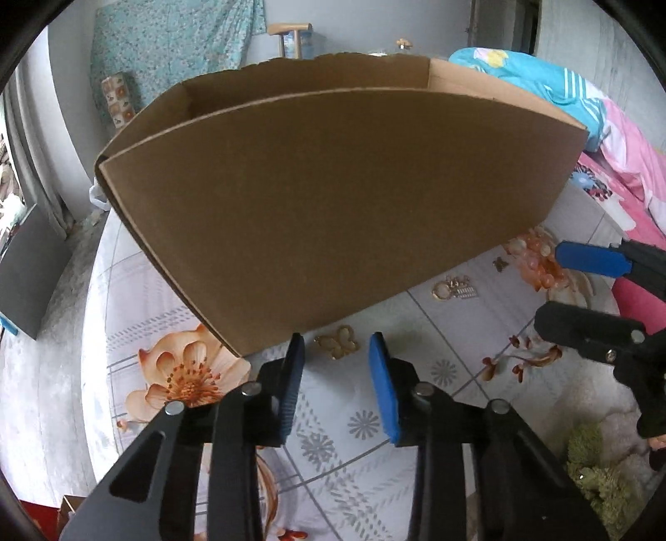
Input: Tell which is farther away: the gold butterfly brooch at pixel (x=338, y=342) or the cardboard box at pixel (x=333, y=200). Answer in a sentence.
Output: From the camera's viewpoint, the farther of the gold butterfly brooch at pixel (x=338, y=342) and the cardboard box at pixel (x=333, y=200) is the gold butterfly brooch.
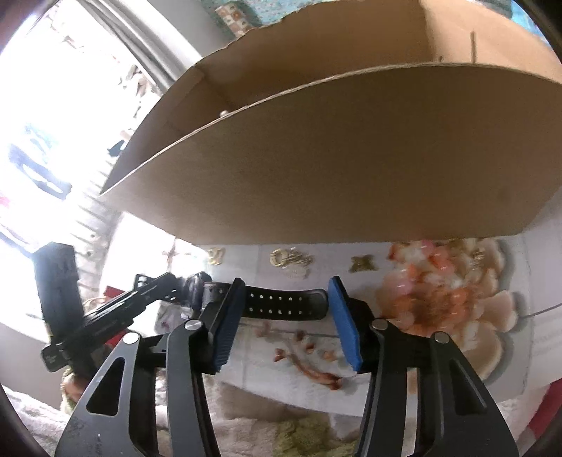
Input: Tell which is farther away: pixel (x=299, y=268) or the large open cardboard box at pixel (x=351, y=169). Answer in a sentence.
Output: From the camera's viewpoint, the farther of pixel (x=299, y=268) and the large open cardboard box at pixel (x=351, y=169) is pixel (x=299, y=268).
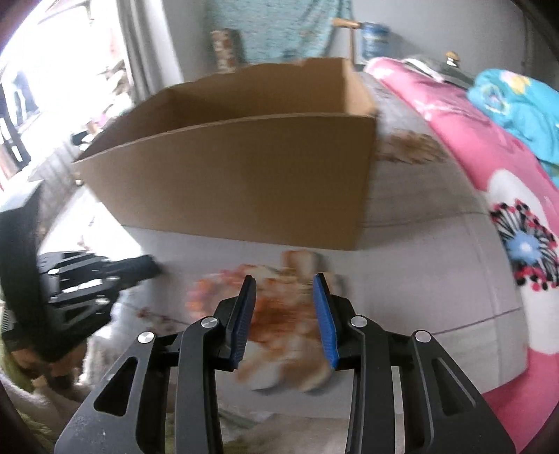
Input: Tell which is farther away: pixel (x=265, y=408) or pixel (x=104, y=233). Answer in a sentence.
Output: From the camera's viewpoint, the farther of pixel (x=265, y=408) and pixel (x=104, y=233) is pixel (x=104, y=233).
